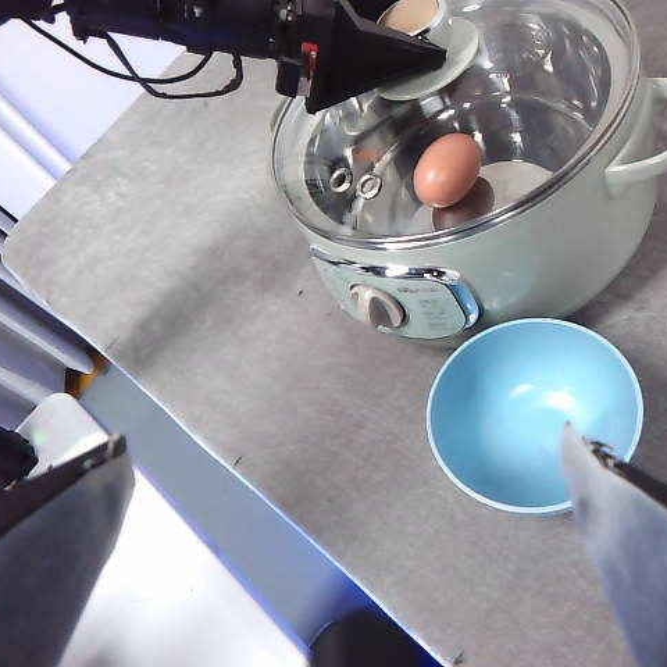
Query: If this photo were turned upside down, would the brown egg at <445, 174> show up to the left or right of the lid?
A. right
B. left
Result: A.
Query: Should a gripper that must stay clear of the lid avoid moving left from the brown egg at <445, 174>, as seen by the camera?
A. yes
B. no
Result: B.
